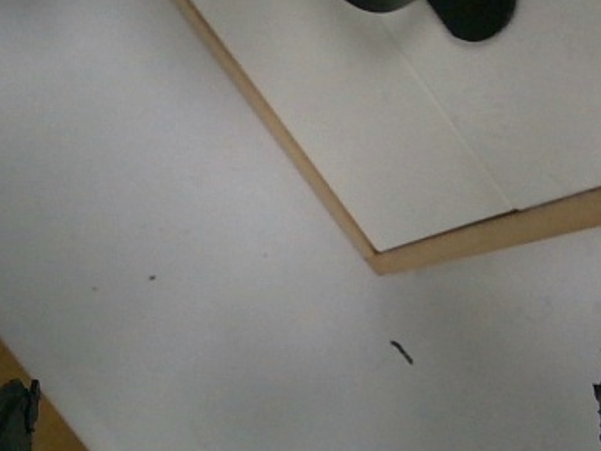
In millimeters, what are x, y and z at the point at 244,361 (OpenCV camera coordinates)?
(-26, 63, 320)

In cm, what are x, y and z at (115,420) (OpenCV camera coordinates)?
(-8.0, 8.5, 29.3)

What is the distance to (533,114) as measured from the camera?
21.1 centimetres

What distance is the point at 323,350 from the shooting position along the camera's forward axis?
335 millimetres

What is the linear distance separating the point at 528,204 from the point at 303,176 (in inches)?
5.28

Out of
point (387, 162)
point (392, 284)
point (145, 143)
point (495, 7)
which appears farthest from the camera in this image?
point (392, 284)

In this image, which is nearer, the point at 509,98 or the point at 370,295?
the point at 509,98

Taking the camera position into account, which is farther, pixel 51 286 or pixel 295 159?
pixel 295 159

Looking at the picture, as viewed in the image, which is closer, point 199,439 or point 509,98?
point 509,98

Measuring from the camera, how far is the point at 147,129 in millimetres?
323

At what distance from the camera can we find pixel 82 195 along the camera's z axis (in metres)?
0.30

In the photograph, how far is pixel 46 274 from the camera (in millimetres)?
293

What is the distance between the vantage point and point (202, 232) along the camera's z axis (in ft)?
1.06

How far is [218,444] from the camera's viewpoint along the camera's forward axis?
30.8cm

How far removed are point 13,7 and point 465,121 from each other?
21.2 centimetres

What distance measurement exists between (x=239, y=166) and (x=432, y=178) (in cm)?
10.6

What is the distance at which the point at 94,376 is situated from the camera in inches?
11.54

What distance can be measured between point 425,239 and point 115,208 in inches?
5.41

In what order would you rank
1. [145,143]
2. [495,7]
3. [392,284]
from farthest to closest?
[392,284] > [145,143] > [495,7]

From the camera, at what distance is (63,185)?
0.30 meters

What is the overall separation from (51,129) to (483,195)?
0.617 feet

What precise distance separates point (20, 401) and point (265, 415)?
236 millimetres

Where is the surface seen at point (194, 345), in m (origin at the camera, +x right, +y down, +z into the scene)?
(-0.049, 0.055, 0.312)
